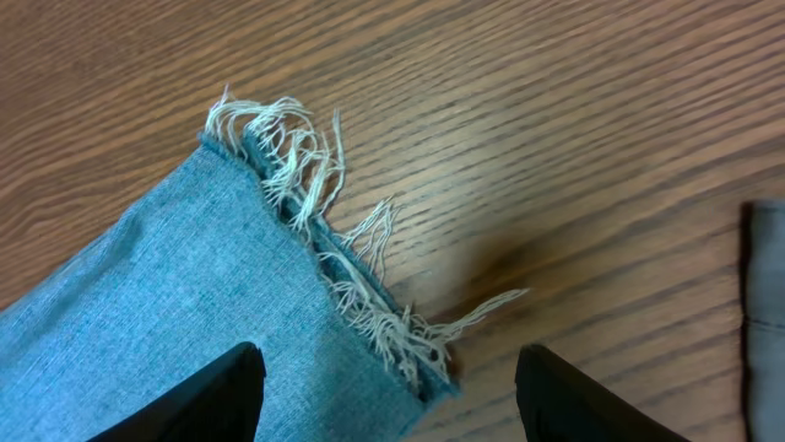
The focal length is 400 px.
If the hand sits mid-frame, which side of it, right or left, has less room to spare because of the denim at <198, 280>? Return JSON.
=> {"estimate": "left"}
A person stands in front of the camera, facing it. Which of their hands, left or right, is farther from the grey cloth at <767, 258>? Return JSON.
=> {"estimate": "right"}
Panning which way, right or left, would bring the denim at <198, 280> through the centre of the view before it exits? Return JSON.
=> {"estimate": "left"}
